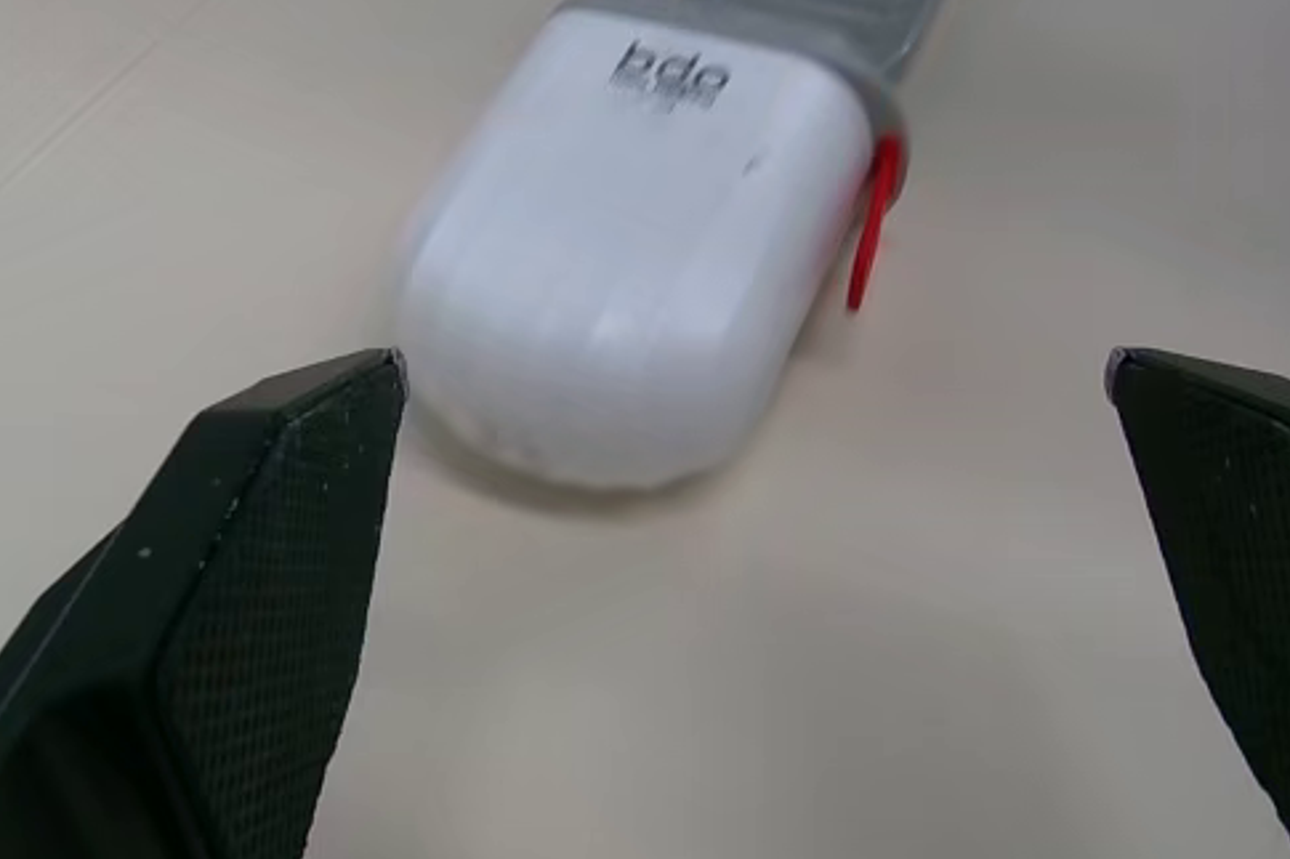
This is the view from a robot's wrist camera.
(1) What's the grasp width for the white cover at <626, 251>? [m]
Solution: Around 0.062 metres across.
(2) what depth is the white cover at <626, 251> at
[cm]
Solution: About 15.7 centimetres.
